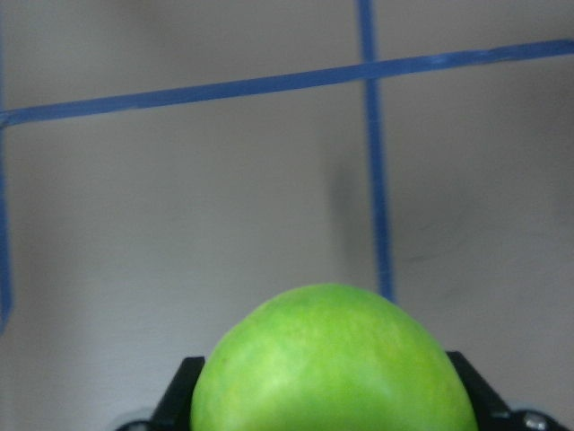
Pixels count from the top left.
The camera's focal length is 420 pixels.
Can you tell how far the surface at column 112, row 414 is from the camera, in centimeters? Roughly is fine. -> approx. 27 centimeters
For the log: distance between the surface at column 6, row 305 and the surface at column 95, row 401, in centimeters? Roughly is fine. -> approx. 9 centimeters
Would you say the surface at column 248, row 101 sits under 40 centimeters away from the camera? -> yes
